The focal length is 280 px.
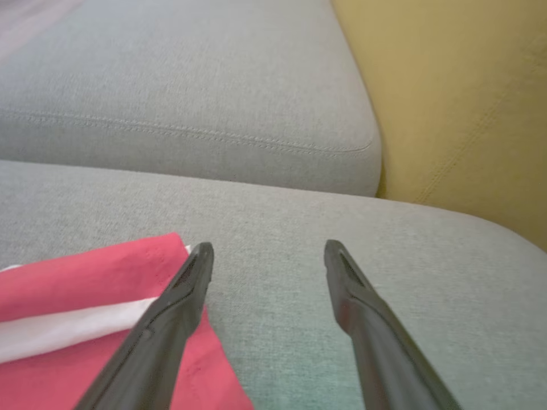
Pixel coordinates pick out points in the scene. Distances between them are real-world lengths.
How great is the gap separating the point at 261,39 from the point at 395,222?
380 millimetres

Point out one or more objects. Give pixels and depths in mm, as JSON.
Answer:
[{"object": "yellow backrest", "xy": [498, 102], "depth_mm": 285}]

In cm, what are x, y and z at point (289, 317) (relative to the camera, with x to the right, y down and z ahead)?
(0.9, 6.6, 15.9)

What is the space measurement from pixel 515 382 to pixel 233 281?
0.180 metres

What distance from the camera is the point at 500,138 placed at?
29.9cm

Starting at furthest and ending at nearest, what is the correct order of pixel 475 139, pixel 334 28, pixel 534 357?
pixel 334 28 → pixel 475 139 → pixel 534 357

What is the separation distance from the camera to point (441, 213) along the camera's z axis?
0.938ft

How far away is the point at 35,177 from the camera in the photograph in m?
0.206

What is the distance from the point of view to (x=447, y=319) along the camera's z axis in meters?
0.180

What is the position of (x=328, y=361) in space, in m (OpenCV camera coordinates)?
(0.030, 0.084, 0.145)

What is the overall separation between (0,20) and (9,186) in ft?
5.521

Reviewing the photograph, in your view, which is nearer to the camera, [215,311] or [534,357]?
[215,311]

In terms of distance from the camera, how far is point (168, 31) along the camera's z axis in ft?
1.410

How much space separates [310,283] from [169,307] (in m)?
0.119

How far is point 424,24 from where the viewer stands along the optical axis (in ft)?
1.272

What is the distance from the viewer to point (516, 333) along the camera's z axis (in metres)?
0.184

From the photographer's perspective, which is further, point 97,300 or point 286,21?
point 286,21

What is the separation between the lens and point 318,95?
40.9cm
